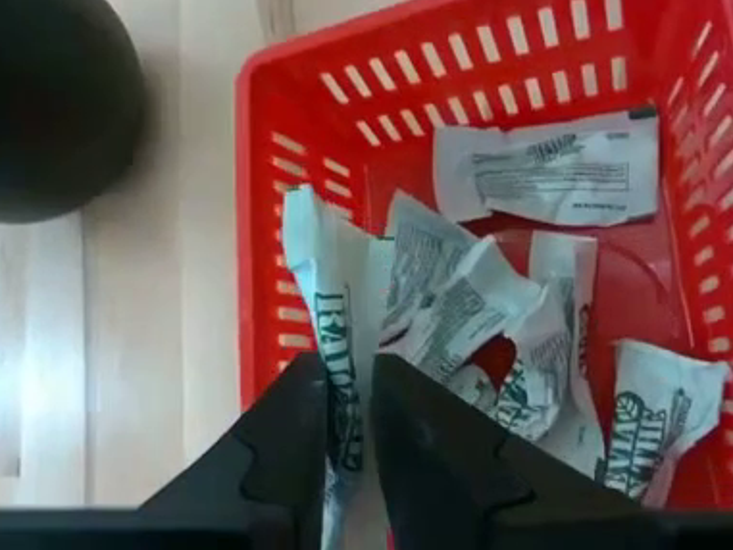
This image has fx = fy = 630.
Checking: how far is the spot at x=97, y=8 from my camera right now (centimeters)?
21.5 cm

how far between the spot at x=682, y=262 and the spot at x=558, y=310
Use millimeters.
35 mm

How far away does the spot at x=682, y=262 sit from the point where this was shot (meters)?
0.168 m

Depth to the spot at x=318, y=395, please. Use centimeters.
8.7 cm

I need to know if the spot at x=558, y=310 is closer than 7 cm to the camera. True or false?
false

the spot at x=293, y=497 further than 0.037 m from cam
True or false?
true

